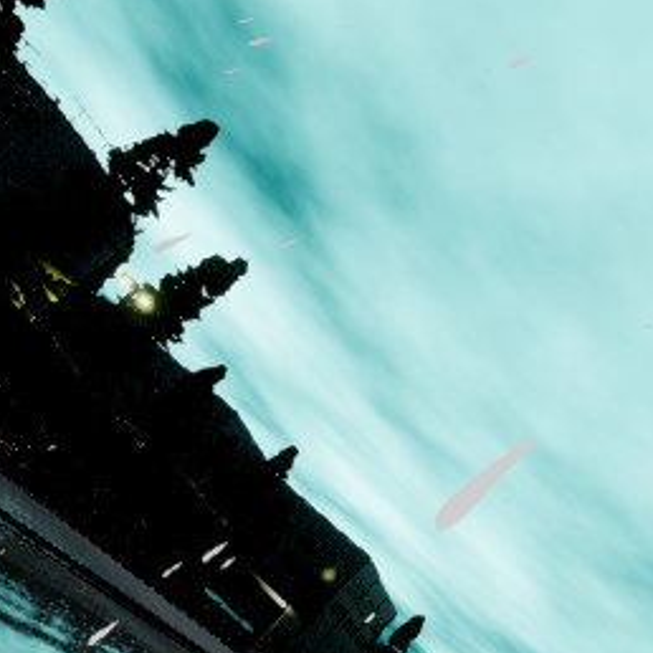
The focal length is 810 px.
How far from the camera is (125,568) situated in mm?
40458

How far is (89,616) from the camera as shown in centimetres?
2252

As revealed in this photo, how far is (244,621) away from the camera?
55.9 metres

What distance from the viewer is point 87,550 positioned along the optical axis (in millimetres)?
32548

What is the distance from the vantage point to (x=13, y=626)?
15221 mm

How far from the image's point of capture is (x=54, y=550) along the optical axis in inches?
1025

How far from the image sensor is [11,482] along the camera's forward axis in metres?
31.0

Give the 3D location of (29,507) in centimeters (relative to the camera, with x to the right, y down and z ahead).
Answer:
(-995, 631, 2895)

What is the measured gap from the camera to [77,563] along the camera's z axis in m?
27.2

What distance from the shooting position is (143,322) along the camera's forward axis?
49931mm

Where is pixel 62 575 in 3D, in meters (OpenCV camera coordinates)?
(-7.52, 7.36, 24.46)
